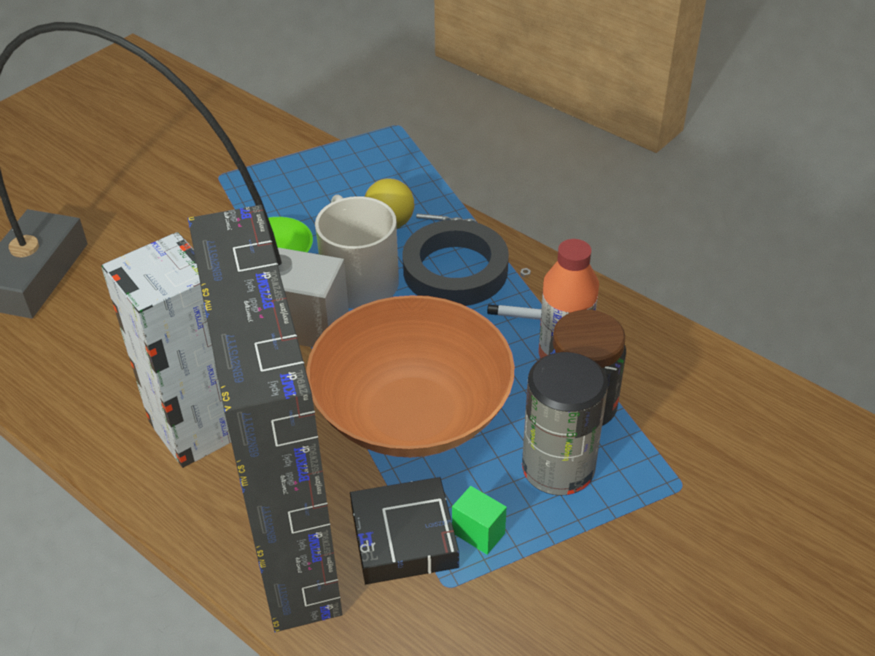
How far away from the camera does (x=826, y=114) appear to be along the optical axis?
104.57 inches

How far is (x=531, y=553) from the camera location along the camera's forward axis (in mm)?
936

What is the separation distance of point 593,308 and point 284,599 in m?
0.39

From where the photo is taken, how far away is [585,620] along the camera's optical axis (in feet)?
2.93

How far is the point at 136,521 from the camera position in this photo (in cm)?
96.5

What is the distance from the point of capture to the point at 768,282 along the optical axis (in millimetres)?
2243

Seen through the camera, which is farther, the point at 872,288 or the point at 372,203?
the point at 872,288

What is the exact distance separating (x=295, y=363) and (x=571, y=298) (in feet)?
1.21

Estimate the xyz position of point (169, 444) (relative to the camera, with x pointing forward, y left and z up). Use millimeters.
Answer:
(1007, 244, -107)

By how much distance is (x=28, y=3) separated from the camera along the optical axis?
10.101 ft

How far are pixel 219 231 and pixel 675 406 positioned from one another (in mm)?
476

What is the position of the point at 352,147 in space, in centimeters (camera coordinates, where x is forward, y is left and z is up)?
(134.7, 10.4, 22.0)

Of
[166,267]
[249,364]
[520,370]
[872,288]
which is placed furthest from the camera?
[872,288]

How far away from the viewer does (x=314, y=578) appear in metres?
0.85

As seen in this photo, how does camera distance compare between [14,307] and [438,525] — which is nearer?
[438,525]

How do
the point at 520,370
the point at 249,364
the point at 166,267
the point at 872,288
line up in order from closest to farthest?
the point at 249,364 → the point at 166,267 → the point at 520,370 → the point at 872,288

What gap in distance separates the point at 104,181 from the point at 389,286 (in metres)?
0.40

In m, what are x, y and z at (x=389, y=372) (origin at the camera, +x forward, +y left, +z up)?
(1.075, 0.047, -0.044)

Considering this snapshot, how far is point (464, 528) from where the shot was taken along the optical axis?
3.058 feet

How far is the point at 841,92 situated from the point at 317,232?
2.02 m

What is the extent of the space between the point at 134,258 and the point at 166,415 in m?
0.14

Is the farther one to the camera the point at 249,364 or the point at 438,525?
the point at 438,525

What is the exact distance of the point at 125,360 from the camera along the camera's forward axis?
1.10 meters
